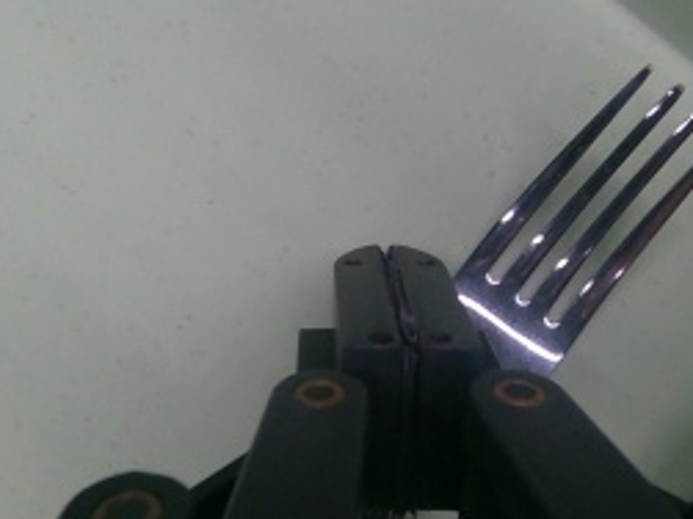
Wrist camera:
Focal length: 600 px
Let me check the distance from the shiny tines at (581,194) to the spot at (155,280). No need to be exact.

Best guess: 3 inches.

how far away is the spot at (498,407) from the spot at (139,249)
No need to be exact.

About 3 inches.

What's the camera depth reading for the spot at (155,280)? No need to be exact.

Roughly 5 inches from the viewpoint.

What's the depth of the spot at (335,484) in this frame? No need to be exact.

2 inches or so.

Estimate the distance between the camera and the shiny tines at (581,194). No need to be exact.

About 4 inches from the camera.

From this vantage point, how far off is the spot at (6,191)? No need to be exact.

The camera is 5 inches from the spot at (6,191).

